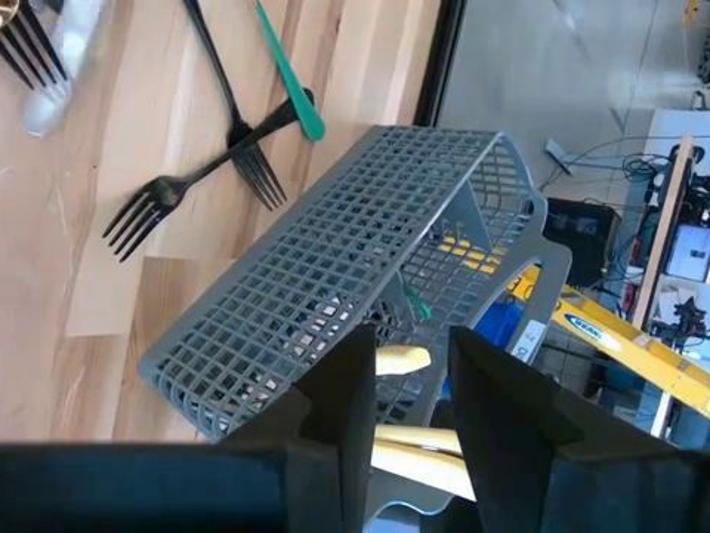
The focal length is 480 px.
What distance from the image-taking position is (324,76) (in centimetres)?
40.7

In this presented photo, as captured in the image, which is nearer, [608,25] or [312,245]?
[312,245]

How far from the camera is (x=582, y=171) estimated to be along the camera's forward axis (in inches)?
133.35

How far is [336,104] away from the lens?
0.424 m

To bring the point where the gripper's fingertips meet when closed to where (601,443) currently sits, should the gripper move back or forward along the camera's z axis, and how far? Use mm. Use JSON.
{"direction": "back", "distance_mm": 50}

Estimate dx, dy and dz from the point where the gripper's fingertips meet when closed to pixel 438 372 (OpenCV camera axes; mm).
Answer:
(48, 60, 248)

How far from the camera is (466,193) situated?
0.400m

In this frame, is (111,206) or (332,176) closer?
(111,206)

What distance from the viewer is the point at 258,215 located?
1.274 feet

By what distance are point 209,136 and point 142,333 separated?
0.467 ft

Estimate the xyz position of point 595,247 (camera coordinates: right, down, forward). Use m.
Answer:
(1.341, -0.104, 2.646)

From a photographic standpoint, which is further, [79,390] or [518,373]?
[79,390]

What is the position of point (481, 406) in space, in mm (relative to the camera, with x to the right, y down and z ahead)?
(22, 24, 82)

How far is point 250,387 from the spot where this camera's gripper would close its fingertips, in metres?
0.205

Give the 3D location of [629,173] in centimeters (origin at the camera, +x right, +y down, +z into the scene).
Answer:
(168.3, -56.8, 289.2)

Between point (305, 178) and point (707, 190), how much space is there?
306.2 centimetres

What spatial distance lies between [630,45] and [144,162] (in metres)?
4.461

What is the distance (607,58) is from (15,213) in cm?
399.9

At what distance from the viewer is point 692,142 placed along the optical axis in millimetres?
2626

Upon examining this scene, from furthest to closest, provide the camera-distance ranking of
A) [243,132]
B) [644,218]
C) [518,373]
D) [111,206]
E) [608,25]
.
[608,25] → [644,218] → [243,132] → [111,206] → [518,373]

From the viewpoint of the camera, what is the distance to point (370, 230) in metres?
0.360

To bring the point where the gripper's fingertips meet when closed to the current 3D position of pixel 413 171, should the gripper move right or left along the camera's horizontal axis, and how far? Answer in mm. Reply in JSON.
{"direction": "right", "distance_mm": 34}

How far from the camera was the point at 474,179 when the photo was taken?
42.6 cm

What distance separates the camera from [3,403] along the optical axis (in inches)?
10.82

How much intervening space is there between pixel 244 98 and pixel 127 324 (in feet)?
0.582

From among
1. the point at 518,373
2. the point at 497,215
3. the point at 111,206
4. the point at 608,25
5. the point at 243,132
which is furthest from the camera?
the point at 608,25
